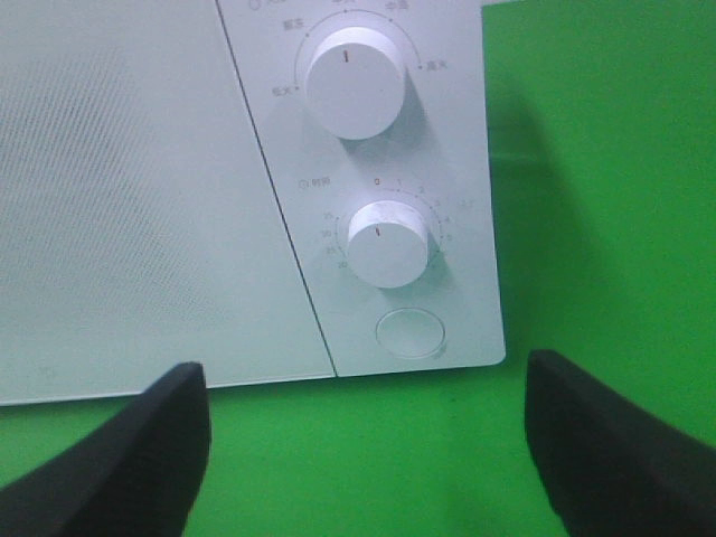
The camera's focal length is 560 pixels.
the point at (170, 467) depth:
104 millimeters
Euclidean distance the round button located at (410, 335) to the microwave located at (134, 201):
147 millimeters
camera-nearest of the microwave located at (134, 201) and the round button located at (410, 335):
the microwave
depth to the point at (26, 378):
321 millimeters
